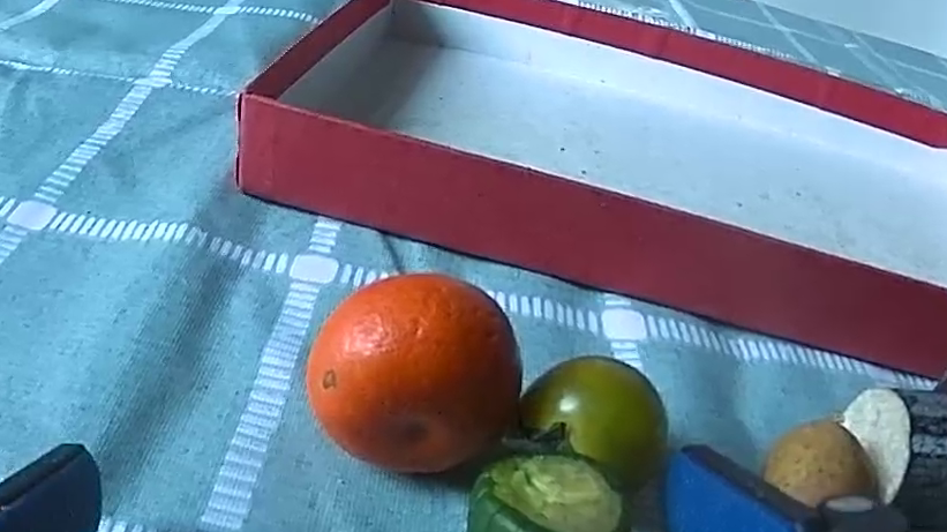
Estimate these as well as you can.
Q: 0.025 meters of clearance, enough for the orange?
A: No.
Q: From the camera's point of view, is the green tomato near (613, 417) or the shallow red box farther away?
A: The shallow red box.
